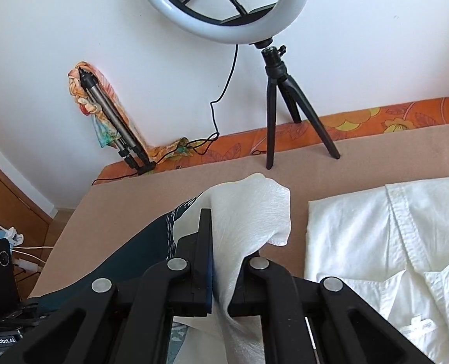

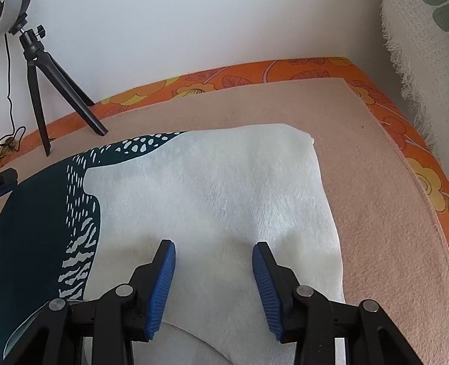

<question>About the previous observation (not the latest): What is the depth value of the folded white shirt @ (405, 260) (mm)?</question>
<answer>197</answer>
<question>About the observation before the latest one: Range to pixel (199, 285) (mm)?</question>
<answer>78</answer>
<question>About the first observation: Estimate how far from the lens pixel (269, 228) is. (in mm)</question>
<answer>104</answer>
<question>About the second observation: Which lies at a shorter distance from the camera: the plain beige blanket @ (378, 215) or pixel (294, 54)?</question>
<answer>plain beige blanket @ (378, 215)</answer>
